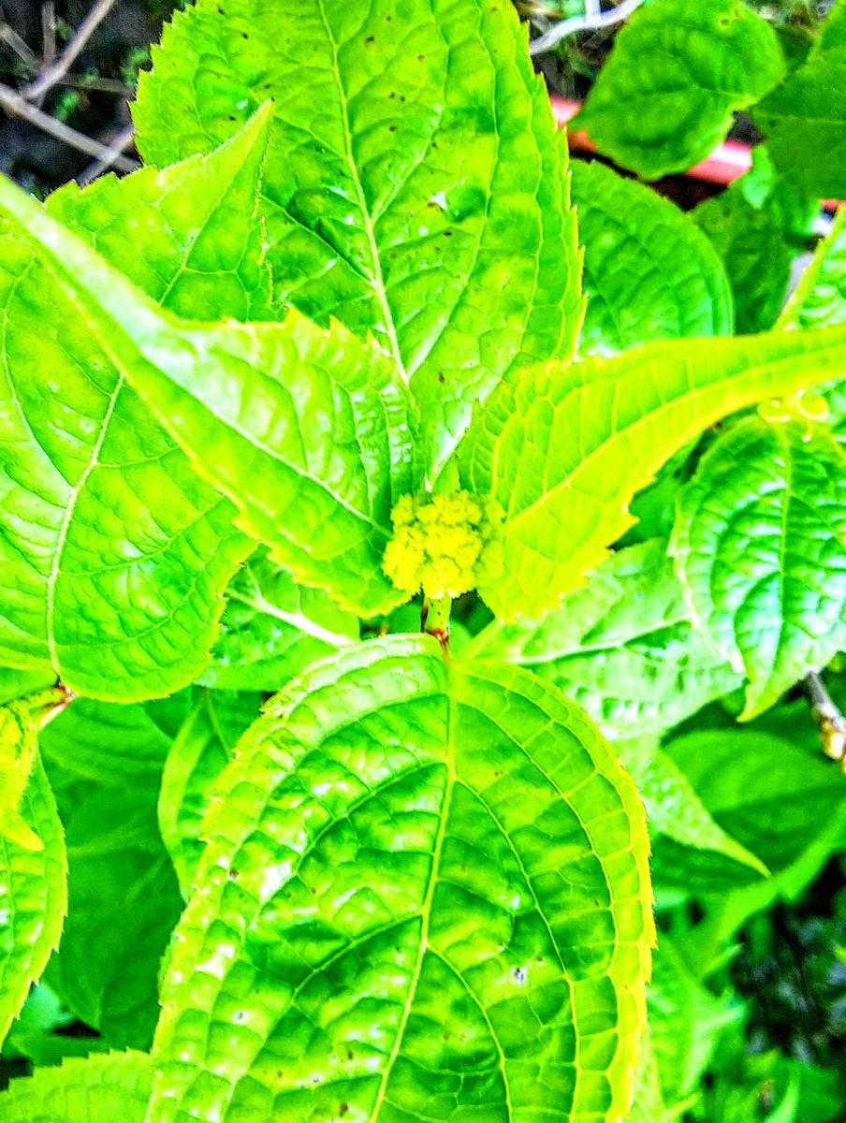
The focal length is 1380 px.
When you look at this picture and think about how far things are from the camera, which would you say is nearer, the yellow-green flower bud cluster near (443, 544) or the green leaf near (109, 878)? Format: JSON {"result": "yellow-green flower bud cluster"}
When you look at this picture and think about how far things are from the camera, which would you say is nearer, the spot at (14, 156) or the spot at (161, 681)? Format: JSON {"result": "spot at (161, 681)"}
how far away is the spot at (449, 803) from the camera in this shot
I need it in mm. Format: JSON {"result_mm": 242}
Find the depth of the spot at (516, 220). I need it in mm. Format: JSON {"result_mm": 260}
